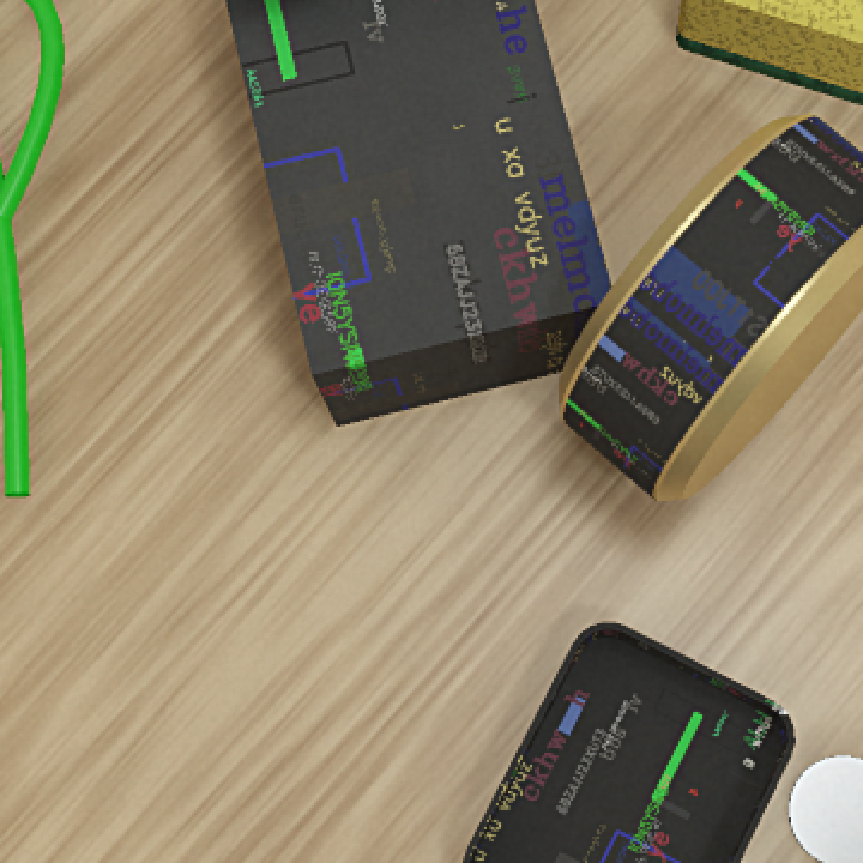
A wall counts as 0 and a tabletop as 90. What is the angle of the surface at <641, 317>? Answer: Around 55 deg.
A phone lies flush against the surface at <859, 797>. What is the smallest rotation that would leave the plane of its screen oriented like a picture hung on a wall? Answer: Around 90 deg.
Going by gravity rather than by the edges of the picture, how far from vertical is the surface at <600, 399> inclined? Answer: Around 25 deg.
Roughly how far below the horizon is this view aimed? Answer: Around 76 deg.
